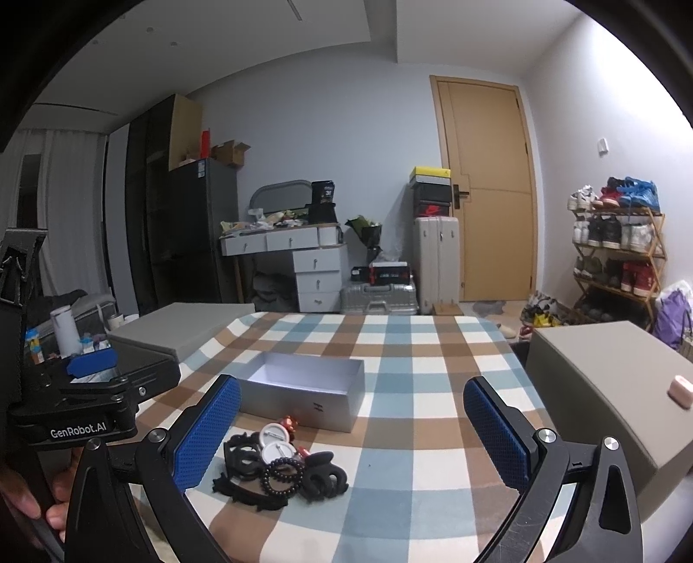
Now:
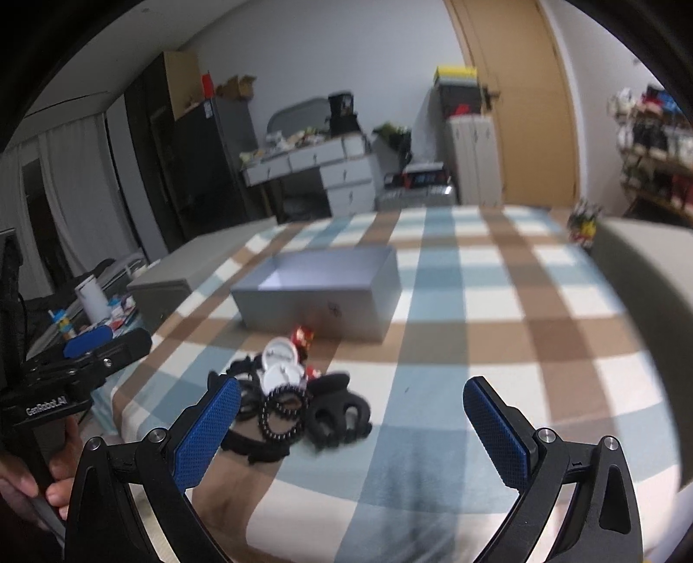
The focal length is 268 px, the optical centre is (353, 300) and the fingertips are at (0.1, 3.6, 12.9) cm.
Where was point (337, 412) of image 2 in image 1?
[325, 477]
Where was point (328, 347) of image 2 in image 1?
[309, 433]
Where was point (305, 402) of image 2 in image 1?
[300, 470]
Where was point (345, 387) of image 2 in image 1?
[330, 461]
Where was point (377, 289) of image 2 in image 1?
[351, 395]
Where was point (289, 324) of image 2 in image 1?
[279, 412]
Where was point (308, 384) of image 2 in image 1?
[304, 458]
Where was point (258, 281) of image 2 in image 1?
[249, 373]
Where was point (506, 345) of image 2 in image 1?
[443, 436]
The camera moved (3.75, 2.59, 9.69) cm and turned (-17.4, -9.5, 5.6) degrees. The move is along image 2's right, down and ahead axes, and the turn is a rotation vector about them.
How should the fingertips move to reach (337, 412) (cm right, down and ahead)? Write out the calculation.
In image 1: (325, 477)
Lens distortion: large, but it has little effect on this depth
Without the rotation = (325, 477) rotated by (17.4, 9.5, -5.6) degrees = (382, 377)
Shift in x = 382 - 337 = 45 px
Pixels from centre = 382 - 353 = 29 px
Depth = (focal length * move right - pixels from centre * move ahead) / shift = (268 * 3.75 - 29 * 9.69) / 45 = (1005 - 281.01) / 45 = 723.99 / 45 = 16.1 cm
Right of the camera ~ -1.0 cm
Down from the camera ~ 7.2 cm
Offset = (right, down, depth) - fingertips = (-1.0, 7.2, 16.1) - (0.1, 3.6, 12.9) = (-1.1, 3.6, 3.2) cm
Between the fingers? no
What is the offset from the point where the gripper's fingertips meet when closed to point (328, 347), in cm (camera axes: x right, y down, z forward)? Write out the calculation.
In image 1: (309, 433)
Lens distortion: too large to triangulate
Depth by eye ~ 27.1 cm
Right of the camera ~ -2.6 cm
Down from the camera ~ 4.9 cm
Offset = (right, down, depth) - fingertips = (-2.6, 4.9, 27.1) - (0.1, 3.6, 12.9) = (-2.7, 1.3, 14.2) cm
Between the fingers? no
